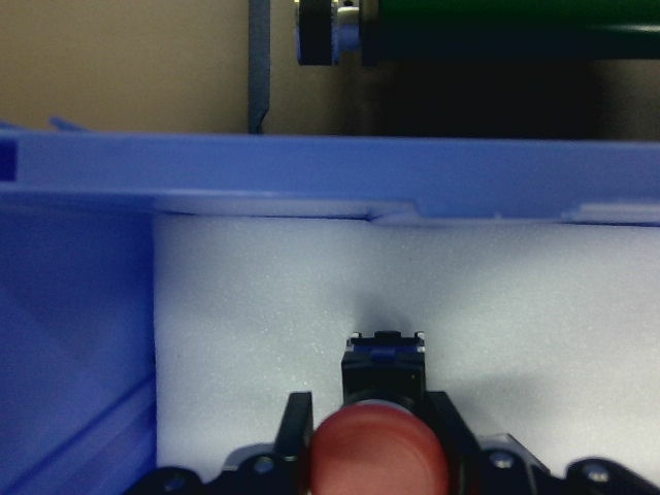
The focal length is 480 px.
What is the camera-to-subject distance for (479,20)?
0.15 meters

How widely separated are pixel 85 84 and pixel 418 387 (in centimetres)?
20.4

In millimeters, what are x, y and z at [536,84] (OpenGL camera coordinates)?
(95, 76, -223)

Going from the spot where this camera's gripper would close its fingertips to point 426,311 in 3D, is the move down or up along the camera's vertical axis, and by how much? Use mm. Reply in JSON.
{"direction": "up", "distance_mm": 31}

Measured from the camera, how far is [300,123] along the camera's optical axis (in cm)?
22.7

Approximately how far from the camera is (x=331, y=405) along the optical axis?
205mm

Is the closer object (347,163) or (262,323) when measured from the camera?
(347,163)

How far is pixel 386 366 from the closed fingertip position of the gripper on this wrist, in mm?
19

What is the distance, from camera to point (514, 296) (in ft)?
0.66

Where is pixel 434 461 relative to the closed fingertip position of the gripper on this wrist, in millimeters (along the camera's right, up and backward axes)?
(15, 1, 33)

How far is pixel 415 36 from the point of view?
6.17 inches

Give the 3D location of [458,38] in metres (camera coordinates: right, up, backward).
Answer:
(0.041, 0.069, -0.157)

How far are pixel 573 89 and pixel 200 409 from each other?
222 mm

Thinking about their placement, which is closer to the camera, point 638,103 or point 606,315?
point 606,315

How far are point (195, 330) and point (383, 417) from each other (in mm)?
102

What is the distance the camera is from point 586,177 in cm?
8.8

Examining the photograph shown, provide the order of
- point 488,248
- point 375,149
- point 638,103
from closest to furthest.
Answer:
point 375,149
point 488,248
point 638,103

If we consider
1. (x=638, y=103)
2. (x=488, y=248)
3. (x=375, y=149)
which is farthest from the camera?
(x=638, y=103)

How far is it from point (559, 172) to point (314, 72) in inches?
6.36

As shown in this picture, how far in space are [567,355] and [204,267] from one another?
157mm

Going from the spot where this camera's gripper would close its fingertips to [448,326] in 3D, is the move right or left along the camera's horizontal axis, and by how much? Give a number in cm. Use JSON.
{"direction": "right", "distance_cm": 3.7}

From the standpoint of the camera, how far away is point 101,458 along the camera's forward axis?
165mm

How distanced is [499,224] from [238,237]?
10.8 cm

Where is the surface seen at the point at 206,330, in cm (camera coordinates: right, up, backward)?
(-5.3, -3.5, -20.4)

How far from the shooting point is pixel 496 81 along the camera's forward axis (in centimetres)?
22.3

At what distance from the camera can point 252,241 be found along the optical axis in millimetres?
202

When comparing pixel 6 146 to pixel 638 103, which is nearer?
pixel 6 146
